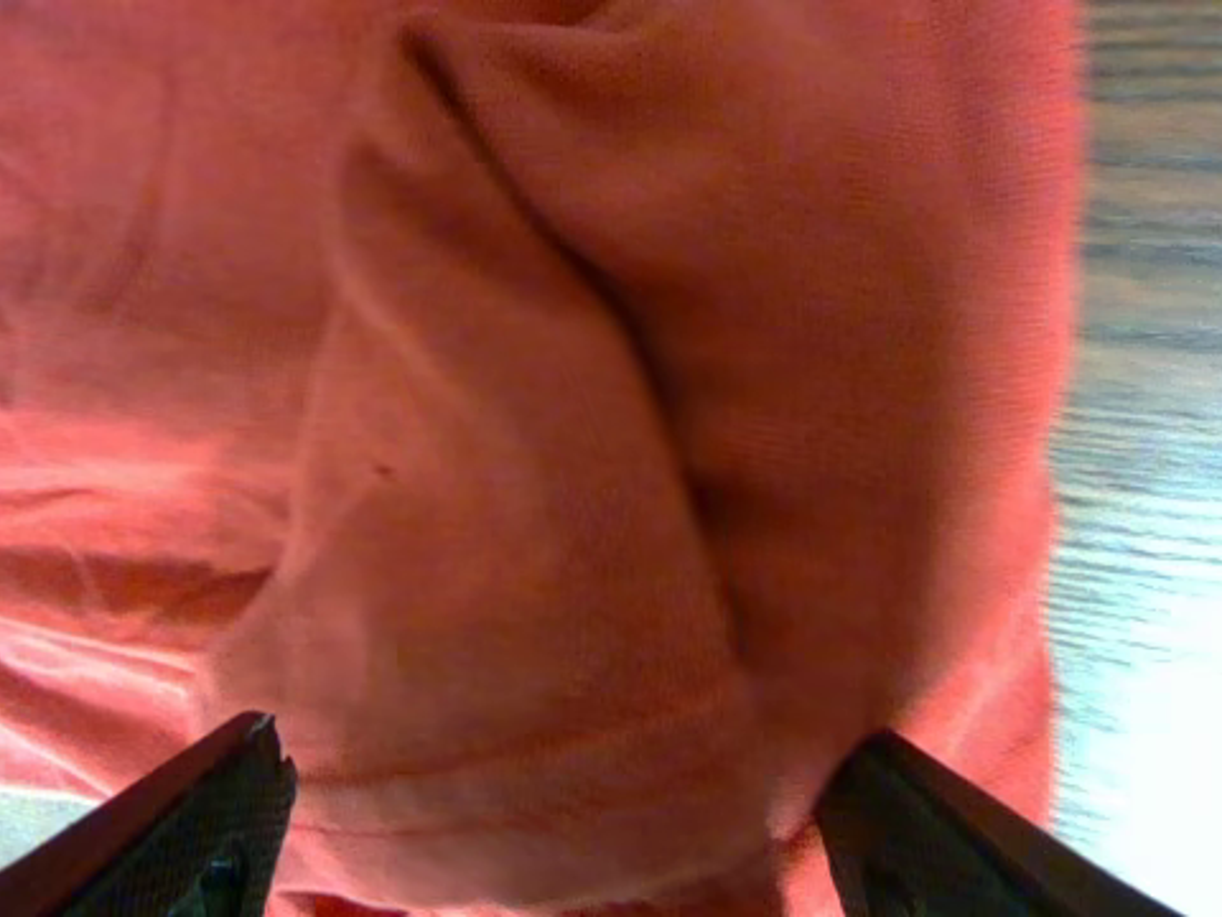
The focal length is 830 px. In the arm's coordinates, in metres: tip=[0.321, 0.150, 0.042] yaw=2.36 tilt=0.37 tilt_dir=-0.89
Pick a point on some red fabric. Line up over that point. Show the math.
Red fabric: pixel (403, 373)
Spot straight below the gripper: (553, 754)
Error right in the image ≈ -0.030 m
Error up in the image ≈ 0.037 m
Image right, in the arm's axes = (cos(yaw), sin(yaw)) = (cos(2.36), sin(2.36)) = (-0.710, 0.704)
Image up, in the arm's axes = (-sin(yaw), cos(yaw)) = (-0.704, -0.710)
Move = error right × image right + error up × image up = -0.030 × (-0.710, 0.704) + 0.037 × (-0.704, -0.710) = (-0.005, -0.047) m
New position = tip + move = (0.321, 0.150) + (-0.005, -0.047) = (0.316, 0.103) m
Distance to move = √((-0.005)² + (-0.047)²) = 0.047 m
Lined up already (within 0.02 m)? 0.047 ≥ 0.02, so no
